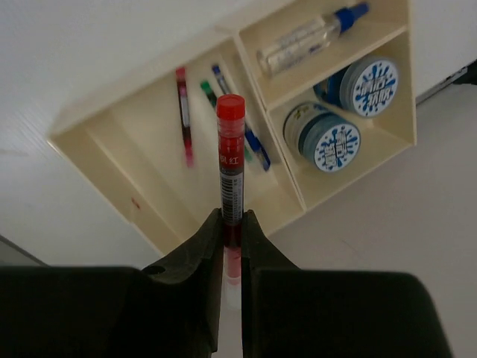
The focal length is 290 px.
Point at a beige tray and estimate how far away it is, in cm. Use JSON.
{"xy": [149, 179], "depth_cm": 33.9}
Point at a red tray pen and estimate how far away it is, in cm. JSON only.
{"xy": [183, 112], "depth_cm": 30.9}
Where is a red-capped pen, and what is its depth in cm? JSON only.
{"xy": [230, 164], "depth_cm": 10.8}
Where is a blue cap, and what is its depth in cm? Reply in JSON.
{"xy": [345, 19], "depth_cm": 30.4}
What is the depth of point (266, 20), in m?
0.298
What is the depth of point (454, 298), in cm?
28.5
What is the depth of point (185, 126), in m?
0.318
